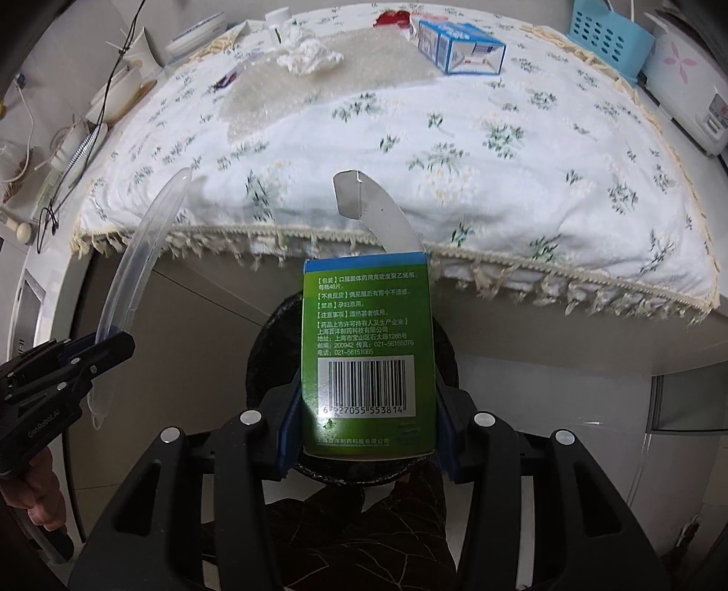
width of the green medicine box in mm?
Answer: The real-world width of the green medicine box is close to 46 millimeters.
